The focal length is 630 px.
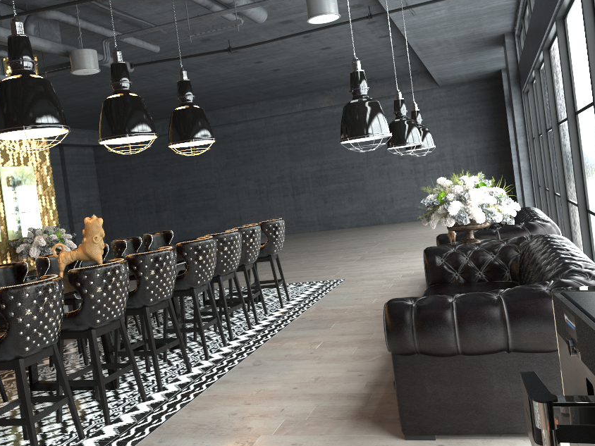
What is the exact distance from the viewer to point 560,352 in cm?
108

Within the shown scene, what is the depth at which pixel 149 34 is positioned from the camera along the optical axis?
10.3m

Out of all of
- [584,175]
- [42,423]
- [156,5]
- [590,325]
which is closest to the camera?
[590,325]

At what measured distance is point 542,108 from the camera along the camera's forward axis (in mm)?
8633

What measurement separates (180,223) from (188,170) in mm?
1839

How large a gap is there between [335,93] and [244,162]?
3.75 m

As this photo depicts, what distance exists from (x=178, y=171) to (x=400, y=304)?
18.4 m

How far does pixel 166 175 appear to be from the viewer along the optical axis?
21.2m

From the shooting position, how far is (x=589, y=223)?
5.66 m

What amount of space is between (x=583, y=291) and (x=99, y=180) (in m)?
22.3

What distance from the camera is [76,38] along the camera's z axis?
9972 millimetres

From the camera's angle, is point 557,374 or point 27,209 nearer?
point 557,374

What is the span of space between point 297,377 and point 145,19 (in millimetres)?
6738

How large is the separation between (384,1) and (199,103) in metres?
10.9

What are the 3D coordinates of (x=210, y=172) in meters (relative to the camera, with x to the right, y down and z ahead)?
(-2.91, -1.70, 20.73)

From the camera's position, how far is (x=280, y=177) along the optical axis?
65.7 feet

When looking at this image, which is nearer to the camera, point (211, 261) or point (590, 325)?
point (590, 325)

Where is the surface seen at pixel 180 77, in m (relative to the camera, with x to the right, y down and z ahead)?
(-1.48, -1.83, 7.75)

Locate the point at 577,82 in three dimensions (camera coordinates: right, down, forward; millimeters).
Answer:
(2380, -1198, 5389)

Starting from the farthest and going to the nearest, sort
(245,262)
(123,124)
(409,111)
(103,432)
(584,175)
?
(409,111) > (245,262) > (123,124) > (584,175) > (103,432)

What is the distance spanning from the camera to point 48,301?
3.72 metres

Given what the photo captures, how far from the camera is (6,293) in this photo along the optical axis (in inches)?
141

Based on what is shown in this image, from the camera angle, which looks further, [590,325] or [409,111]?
[409,111]
